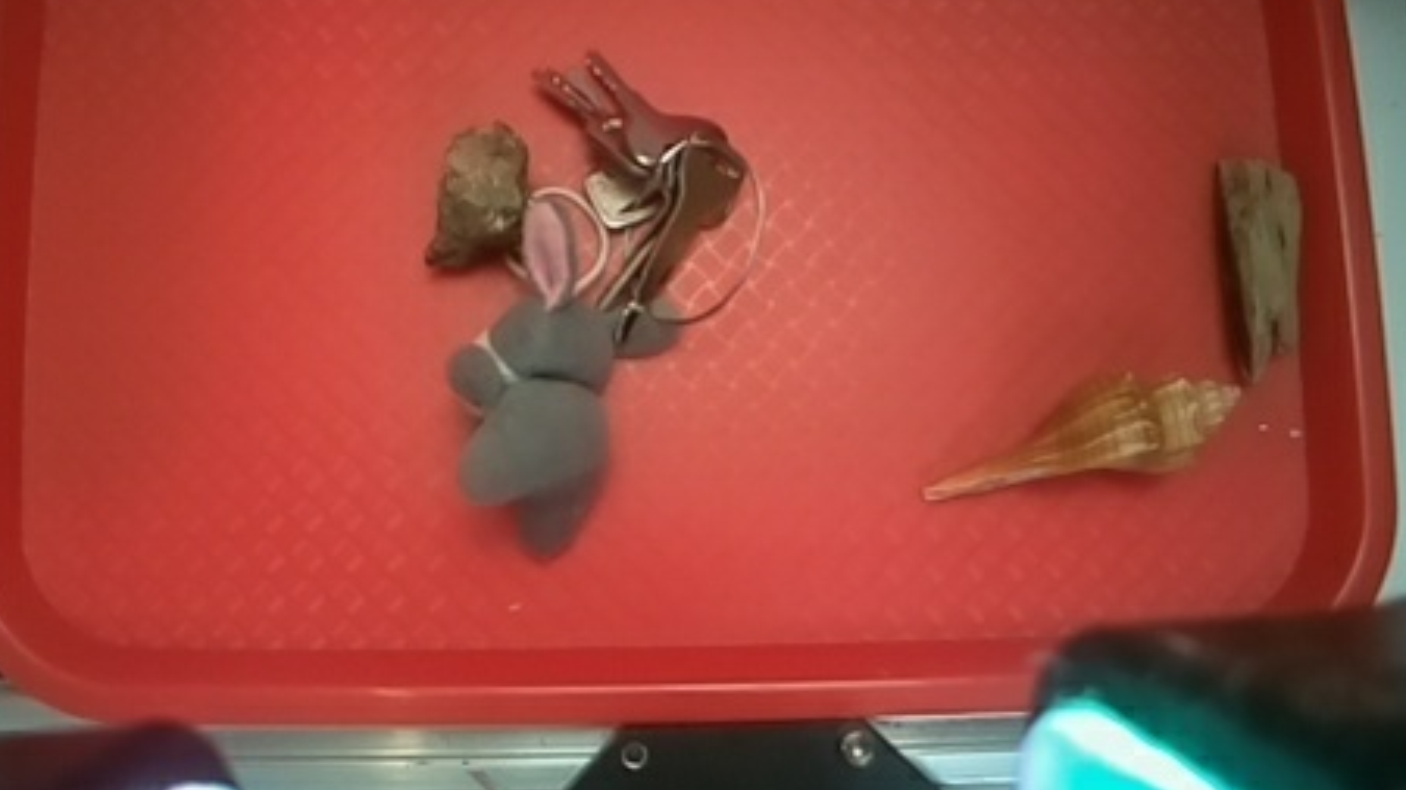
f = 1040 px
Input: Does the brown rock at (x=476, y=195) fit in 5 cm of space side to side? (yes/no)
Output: yes
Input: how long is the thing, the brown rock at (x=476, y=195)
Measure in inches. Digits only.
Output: 1.5
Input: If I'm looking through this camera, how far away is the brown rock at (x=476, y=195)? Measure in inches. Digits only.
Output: 10.5
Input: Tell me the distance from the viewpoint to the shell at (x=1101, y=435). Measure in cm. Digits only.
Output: 27.7
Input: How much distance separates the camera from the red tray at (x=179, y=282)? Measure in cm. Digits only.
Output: 29.4
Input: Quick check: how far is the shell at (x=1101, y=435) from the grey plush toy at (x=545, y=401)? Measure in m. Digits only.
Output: 0.150
